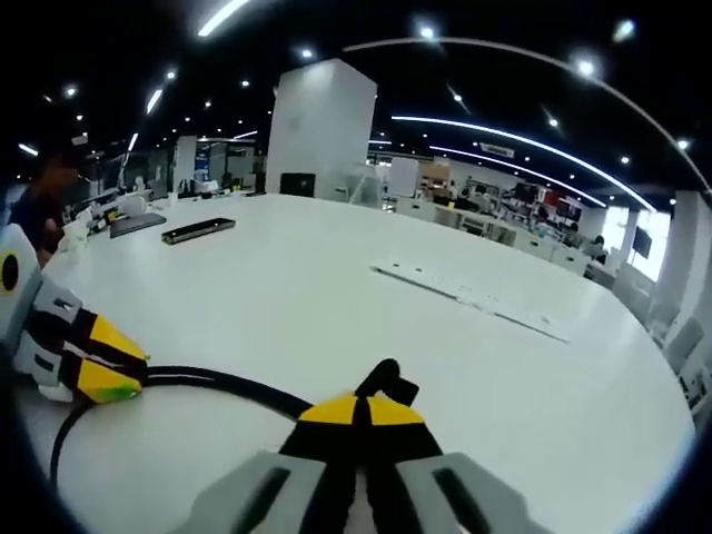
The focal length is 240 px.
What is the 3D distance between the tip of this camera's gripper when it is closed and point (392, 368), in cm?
2.1

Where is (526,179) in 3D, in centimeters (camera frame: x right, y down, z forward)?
(421.7, -262.8, 433.6)

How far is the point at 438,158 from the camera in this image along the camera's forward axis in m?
4.93

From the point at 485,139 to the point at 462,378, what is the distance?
607.9 cm

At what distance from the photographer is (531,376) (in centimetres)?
15.6

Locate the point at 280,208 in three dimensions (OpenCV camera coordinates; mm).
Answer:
(-258, -252, 723)

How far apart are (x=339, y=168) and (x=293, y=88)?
140.0 centimetres

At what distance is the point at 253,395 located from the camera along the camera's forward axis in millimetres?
120

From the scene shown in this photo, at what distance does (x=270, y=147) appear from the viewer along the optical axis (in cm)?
266.7

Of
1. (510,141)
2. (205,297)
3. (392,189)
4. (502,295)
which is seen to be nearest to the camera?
(205,297)

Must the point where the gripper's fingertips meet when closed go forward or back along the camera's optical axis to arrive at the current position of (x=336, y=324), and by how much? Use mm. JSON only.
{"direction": "forward", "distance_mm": 76}

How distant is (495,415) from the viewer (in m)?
0.12

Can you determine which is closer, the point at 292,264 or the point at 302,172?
the point at 292,264

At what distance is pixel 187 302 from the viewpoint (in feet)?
0.63

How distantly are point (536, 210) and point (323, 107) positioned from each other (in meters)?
4.04

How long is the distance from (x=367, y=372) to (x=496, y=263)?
0.46 meters

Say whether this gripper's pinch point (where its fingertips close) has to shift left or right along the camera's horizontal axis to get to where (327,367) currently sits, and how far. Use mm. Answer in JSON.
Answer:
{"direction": "left", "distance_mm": 33}

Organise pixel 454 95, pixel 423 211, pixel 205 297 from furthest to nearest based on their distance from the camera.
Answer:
pixel 454 95
pixel 423 211
pixel 205 297

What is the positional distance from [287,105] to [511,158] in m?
5.12

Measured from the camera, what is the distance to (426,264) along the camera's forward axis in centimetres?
38.0

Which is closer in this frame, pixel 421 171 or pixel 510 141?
pixel 421 171

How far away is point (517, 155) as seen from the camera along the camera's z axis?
4.17 meters

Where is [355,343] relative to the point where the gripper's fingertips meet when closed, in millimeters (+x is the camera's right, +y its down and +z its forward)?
(-14, -8, 56)

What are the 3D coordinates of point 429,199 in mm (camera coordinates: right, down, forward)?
(770, -914, 2339)

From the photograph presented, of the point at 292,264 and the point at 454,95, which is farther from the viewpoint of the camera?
the point at 454,95

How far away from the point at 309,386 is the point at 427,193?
262.7cm

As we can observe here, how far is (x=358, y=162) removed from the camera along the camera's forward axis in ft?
9.97
